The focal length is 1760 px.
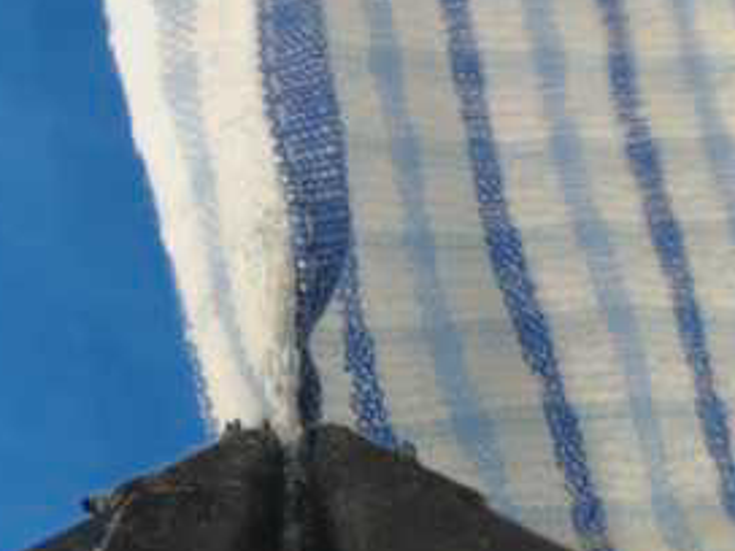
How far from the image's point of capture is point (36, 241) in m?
0.280

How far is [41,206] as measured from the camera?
0.923 feet

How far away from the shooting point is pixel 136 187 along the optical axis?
0.926 feet

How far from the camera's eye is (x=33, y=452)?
0.900 feet

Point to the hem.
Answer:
(306, 395)

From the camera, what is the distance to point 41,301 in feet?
0.914

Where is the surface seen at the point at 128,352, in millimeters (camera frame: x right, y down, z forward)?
(-38, 12, 277)

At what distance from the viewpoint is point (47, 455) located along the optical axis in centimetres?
27.4

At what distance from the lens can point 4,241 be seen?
0.280 meters

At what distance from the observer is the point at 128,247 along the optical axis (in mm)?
280
